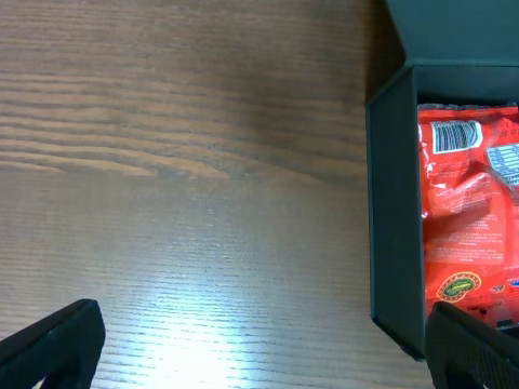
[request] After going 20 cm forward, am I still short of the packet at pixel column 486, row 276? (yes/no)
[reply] No.
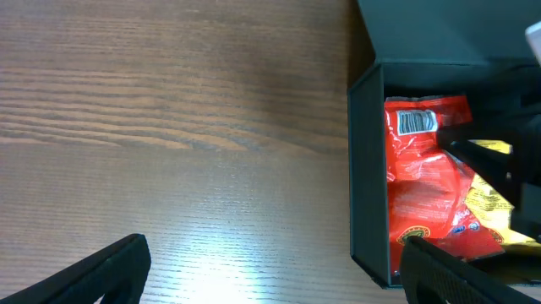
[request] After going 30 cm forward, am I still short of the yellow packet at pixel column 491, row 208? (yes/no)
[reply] No.
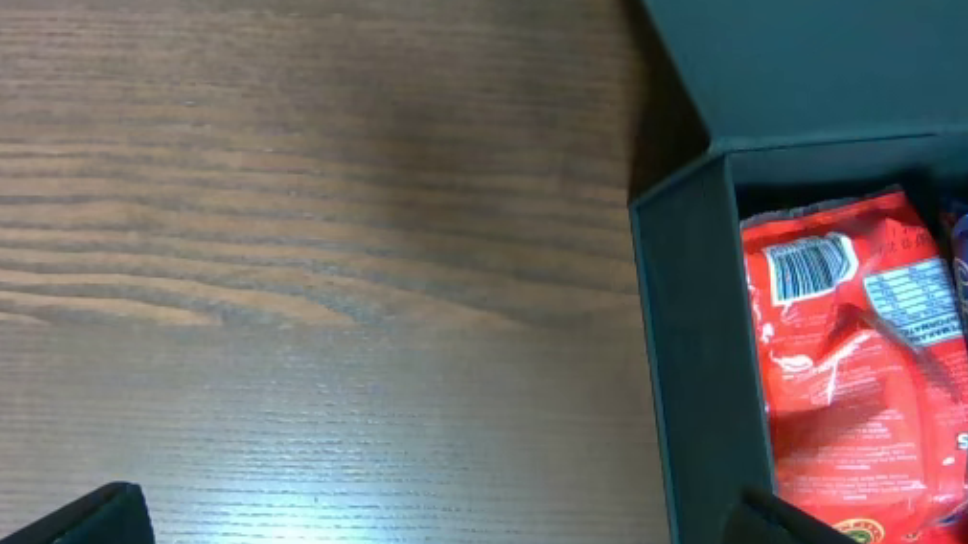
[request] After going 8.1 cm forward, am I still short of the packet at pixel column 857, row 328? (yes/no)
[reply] Yes.
